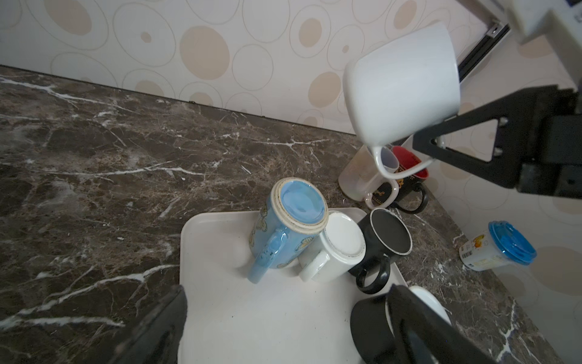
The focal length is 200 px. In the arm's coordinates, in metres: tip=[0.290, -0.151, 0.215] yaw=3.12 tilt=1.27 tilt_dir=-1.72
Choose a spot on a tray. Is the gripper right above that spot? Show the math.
Tray: at (282, 320)
Where the gripper would land: (219, 360)
Error right in the image ≈ 0.074 m
Error up in the image ≈ 0.041 m
Image right, in the arm's axes = (cos(yaw), sin(yaw)) = (cos(3.12), sin(3.12)) = (-1.000, 0.022)
Image up, in the arm's axes = (-sin(yaw), cos(yaw)) = (-0.022, -1.000)
Move = error right * image right + error up * image up = 0.074 * (-1.000, 0.022) + 0.041 * (-0.022, -1.000) = (-0.075, -0.039) m
Target = tip + move = (0.290, -0.151) + (-0.075, -0.039) = (0.215, -0.190) m
Distance to move = sqrt((-0.075)^2 + (-0.039)^2) = 0.085 m
Lined up (within 0.02 m)? 0.085 >= 0.02, so no
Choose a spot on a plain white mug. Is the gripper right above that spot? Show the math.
Plain white mug: at (360, 178)
Where the gripper would land: (219, 360)
Error right in the image ≈ 0.233 m
Error up in the image ≈ 0.292 m
Image right, in the arm's axes = (cos(yaw), sin(yaw)) = (cos(3.12), sin(3.12)) = (-1.000, 0.022)
Image up, in the arm's axes = (-sin(yaw), cos(yaw)) = (-0.022, -1.000)
Move = error right * image right + error up * image up = 0.233 * (-1.000, 0.022) + 0.292 * (-0.022, -1.000) = (-0.239, -0.287) m
Target = tip + move = (0.290, -0.151) + (-0.239, -0.287) = (0.051, -0.438) m
Distance to move = sqrt((-0.239)^2 + (-0.287)^2) = 0.373 m
Lined up (within 0.02 m)? 0.373 >= 0.02, so no
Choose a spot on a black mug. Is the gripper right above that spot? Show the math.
Black mug: at (386, 234)
Where the gripper would land: (219, 360)
Error right in the image ≈ 0.211 m
Error up in the image ≈ 0.139 m
Image right, in the arm's axes = (cos(yaw), sin(yaw)) = (cos(3.12), sin(3.12)) = (-1.000, 0.022)
Image up, in the arm's axes = (-sin(yaw), cos(yaw)) = (-0.022, -1.000)
Move = error right * image right + error up * image up = 0.211 * (-1.000, 0.022) + 0.139 * (-0.022, -1.000) = (-0.214, -0.134) m
Target = tip + move = (0.290, -0.151) + (-0.214, -0.134) = (0.076, -0.285) m
Distance to move = sqrt((-0.214)^2 + (-0.134)^2) = 0.252 m
Lined up (within 0.02 m)? 0.252 >= 0.02, so no
